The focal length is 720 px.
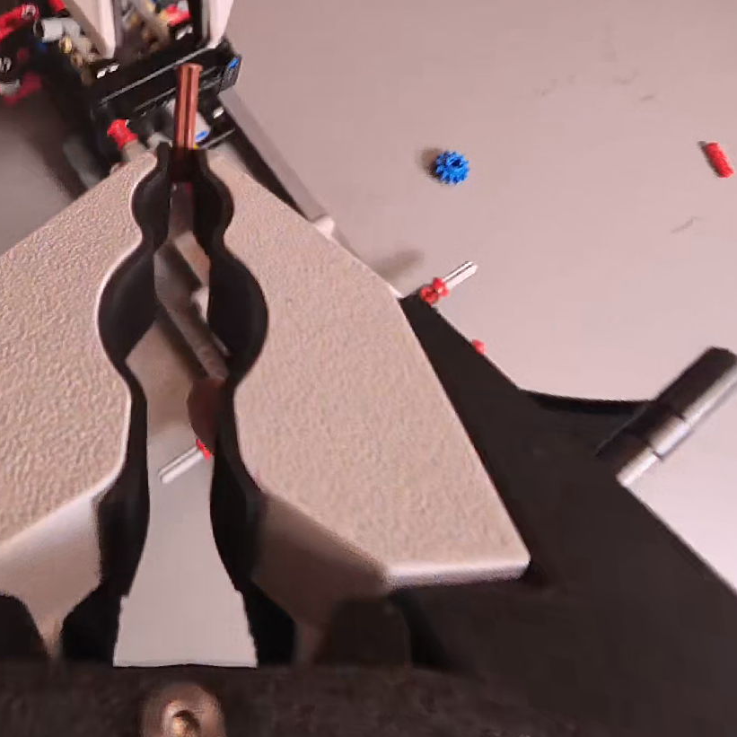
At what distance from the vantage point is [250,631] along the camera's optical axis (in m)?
0.249

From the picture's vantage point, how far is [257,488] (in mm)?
74

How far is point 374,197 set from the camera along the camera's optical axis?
29.1cm

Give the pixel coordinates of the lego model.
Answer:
(129, 70)

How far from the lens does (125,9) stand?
0.745ft

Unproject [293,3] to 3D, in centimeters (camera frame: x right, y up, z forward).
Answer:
(-3.4, 16.2, 29.5)

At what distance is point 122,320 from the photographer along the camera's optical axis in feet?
0.305

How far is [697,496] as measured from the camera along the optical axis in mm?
308

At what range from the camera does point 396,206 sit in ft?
0.960

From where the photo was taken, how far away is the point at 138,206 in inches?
4.18
